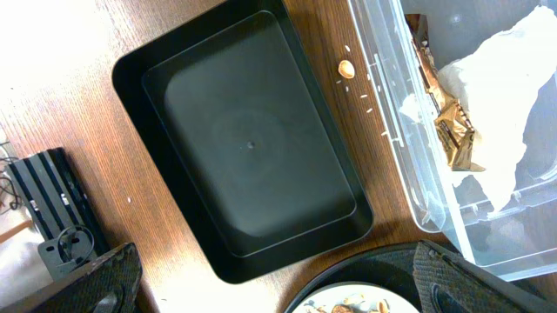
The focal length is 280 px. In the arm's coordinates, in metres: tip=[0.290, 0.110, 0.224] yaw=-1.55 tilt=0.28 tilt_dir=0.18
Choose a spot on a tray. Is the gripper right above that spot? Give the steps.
Tray: pixel (218, 88)
Going straight down, the gripper lands at: (287, 150)
Error right in the picture: about -0.079 m
Error up in the picture: about 0.070 m
Picture right, in the arm's axes = (cos(yaw), sin(yaw)) = (cos(-1.55), sin(-1.55)) = (0.021, -1.000)
Picture up, in the arm's axes = (-sin(yaw), cos(yaw)) = (1.000, 0.021)
Move = error right * picture right + error up * picture up = -0.079 * (0.021, -1.000) + 0.070 * (1.000, 0.021) = (0.068, 0.080) m
Goal = tip + move = (0.290, 0.110) + (0.068, 0.080) = (0.358, 0.190) m
Length of the move = sqrt(0.068^2 + 0.080^2) = 0.105 m
Lined up (within 0.02 m)? 0.105 >= 0.02, so no
